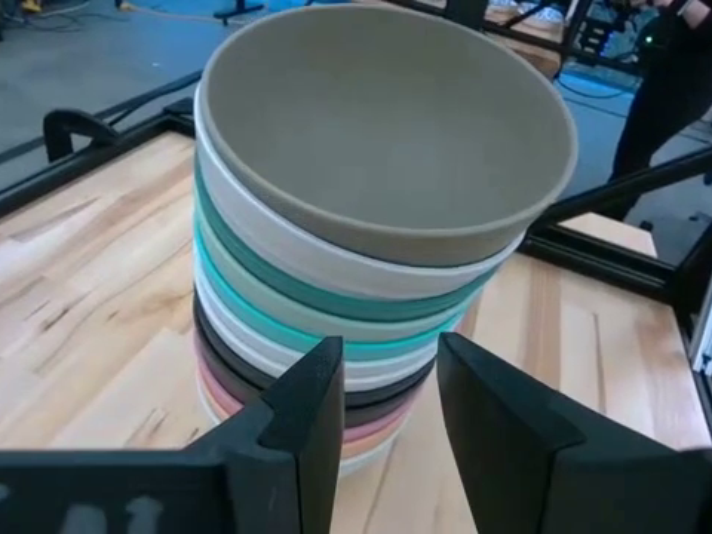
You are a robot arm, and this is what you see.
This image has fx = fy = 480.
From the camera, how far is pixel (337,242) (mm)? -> 158 mm
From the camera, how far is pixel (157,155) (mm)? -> 644 mm
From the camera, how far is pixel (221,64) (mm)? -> 185 mm
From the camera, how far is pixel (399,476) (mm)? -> 355 mm
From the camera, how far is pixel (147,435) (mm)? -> 339 mm
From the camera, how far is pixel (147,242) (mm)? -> 502 mm
